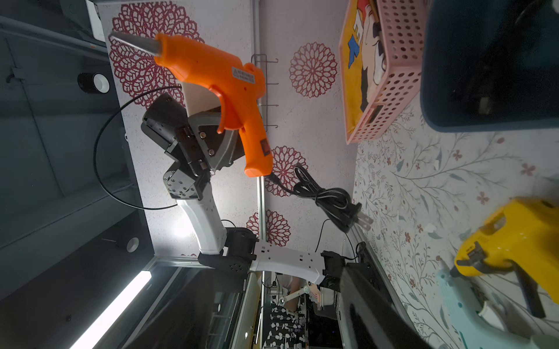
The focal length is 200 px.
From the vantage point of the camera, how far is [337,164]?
0.795 meters

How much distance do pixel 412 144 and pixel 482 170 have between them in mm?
148

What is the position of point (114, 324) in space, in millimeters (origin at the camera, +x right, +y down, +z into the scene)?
(-575, 508, 691)

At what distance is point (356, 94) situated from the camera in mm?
482

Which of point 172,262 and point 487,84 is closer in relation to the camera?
point 487,84

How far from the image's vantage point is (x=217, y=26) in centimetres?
68.9

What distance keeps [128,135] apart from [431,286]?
107.6 cm

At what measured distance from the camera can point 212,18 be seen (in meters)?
0.683

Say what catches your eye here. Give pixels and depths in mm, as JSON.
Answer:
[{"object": "wall", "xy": [182, 228], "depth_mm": 944}]

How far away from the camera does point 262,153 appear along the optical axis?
19.7cm

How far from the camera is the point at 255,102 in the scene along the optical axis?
0.642 feet

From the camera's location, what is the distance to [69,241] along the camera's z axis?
6.323 ft

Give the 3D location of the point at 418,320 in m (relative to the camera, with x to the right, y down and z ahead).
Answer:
(0.259, 0.255, 0.356)

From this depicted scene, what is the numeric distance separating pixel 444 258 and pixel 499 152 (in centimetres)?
16.4

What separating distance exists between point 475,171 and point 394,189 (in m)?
0.206

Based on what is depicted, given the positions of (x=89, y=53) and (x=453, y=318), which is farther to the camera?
(x=89, y=53)

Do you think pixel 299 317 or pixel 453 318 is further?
pixel 299 317

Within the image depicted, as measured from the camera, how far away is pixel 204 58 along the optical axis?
0.164 m
